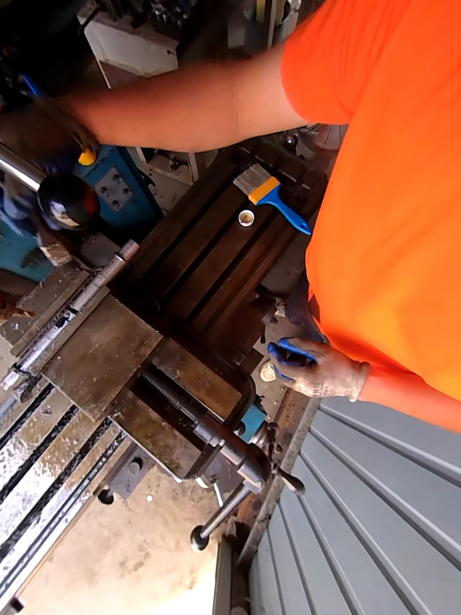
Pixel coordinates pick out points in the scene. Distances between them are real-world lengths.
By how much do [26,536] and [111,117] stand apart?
0.65 m

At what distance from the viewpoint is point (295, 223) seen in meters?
0.49

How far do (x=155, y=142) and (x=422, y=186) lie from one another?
0.31 m

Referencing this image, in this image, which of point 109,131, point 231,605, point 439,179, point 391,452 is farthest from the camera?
point 231,605

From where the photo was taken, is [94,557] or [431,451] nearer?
[431,451]

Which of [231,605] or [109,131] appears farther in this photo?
[231,605]

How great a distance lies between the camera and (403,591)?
453mm

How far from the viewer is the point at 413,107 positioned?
18.0 centimetres

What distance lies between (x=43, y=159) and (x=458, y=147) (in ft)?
1.17

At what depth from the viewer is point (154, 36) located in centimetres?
90.1

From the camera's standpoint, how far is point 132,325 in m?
0.36

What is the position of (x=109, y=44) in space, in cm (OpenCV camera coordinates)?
(-48.5, -105.1, 95.8)

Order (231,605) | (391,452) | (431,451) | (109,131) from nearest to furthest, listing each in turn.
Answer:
(109,131) < (431,451) < (391,452) < (231,605)

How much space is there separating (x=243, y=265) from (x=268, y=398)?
40.66 inches

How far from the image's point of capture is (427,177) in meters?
0.18

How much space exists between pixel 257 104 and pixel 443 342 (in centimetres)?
35.9

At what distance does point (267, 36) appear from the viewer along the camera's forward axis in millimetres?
1762

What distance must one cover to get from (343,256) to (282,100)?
22.2 centimetres

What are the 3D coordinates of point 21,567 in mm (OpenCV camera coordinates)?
(-338, 420, 388)

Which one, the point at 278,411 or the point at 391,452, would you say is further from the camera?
the point at 278,411

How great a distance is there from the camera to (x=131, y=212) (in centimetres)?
80.0

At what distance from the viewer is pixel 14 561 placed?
39.0cm

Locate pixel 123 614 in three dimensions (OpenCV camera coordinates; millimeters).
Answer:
(-469, 1345, 1049)
